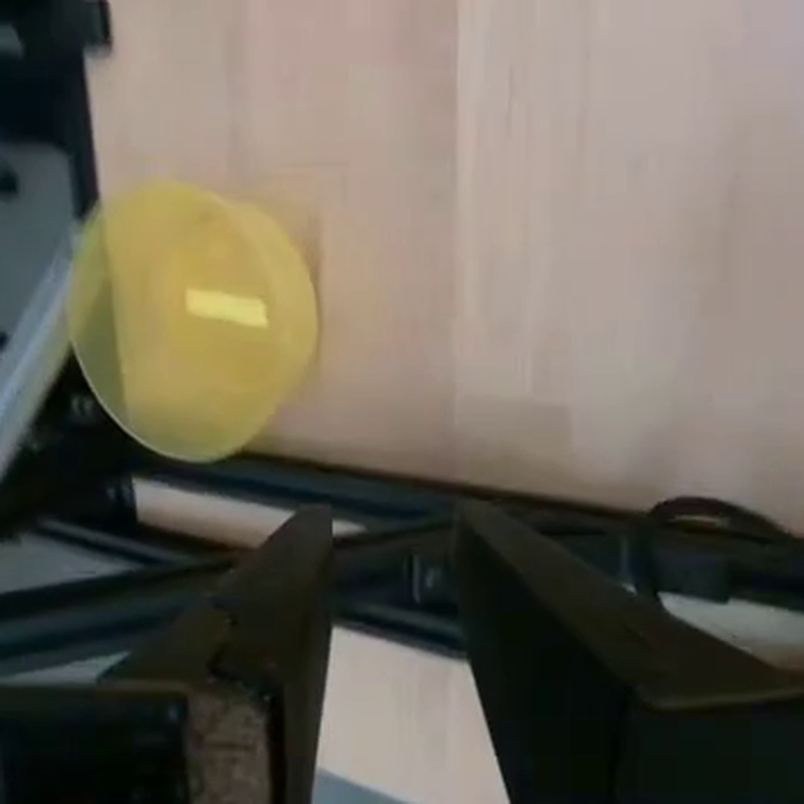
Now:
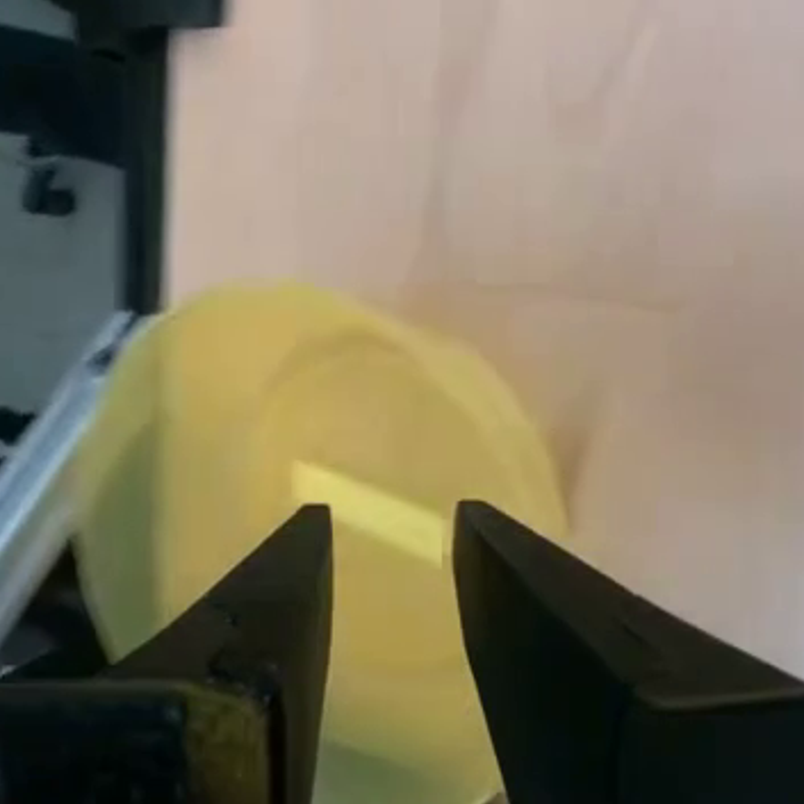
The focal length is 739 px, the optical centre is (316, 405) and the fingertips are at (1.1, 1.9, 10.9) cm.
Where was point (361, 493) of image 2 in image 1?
[218, 298]
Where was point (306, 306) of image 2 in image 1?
[177, 199]
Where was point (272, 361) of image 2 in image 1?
[165, 232]
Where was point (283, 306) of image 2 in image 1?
[166, 200]
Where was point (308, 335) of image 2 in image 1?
[179, 214]
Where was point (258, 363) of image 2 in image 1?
[158, 235]
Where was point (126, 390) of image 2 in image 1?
[88, 263]
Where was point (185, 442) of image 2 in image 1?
[126, 289]
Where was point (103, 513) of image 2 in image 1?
[85, 341]
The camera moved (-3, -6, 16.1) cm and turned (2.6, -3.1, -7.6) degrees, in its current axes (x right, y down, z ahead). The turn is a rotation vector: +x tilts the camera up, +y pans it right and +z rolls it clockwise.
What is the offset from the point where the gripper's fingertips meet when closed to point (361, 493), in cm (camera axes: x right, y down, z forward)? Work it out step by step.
Match in image 1: (218, 298)
Lens distortion: small
With the camera's turn undone = (218, 298) rotated by (-2.6, 3.1, 7.6) degrees = (271, 323)
Parallax in y = 323 − 493 = -170 px
Pixels from centre = 323 − 405 = -82 px
Depth = (focal length × move down − pixels from centre × move ahead) ÷ parallax = (739 × (-6) − (-82) × 16.1) ÷ (-170) = (-4434 − (-1320.2)) ÷ (-170) = -3113.8 ÷ (-170) = 18.3 cm
Right of the camera = (x − centre x) × depth ÷ focal length = (361 − 316) × 18.3 ÷ 739 = 1.1 cm
Down from the camera = (y − centre y) × depth ÷ focal length = (493 − 405) × 18.3 ÷ 739 = 2.2 cm
From the fingertips = (right, down, depth) − fingertips = (1.1, 2.2, 18.3) − (1.1, 1.9, 10.9) = (0.0, 0.3, 7.4) cm
Would the fingertips close on that exact spot? no
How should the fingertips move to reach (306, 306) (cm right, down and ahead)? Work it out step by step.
Match in image 1: (177, 199)
Lens distortion: small
With the camera's turn undone = (177, 199) rotated by (-2.6, 3.1, 7.6) degrees = (245, 222)
Parallax in y = 222 − 306 = -84 px
Pixels from centre = 222 − 405 = -183 px
Depth = (focal length × move down − pixels from centre × move ahead) ÷ parallax = (739 × (-6) − (-183) × 16.1) ÷ (-84) = (-4434 − (-2946.3)) ÷ (-84) = -1487.7 ÷ (-84) = 17.7 cm
Right of the camera = (x − centre x) × depth ÷ focal length = (306 − 316) × 17.7 ÷ 739 = -0.2 cm
Down from the camera = (y − centre y) × depth ÷ focal length = (306 − 405) × 17.7 ÷ 739 = -2.4 cm
From the fingertips = (right, down, depth) − fingertips = (-0.2, -2.4, 17.7) − (1.1, 1.9, 10.9) = (-1.3, -4.3, 6.8) cm
Would the fingertips close on that exact spot? no
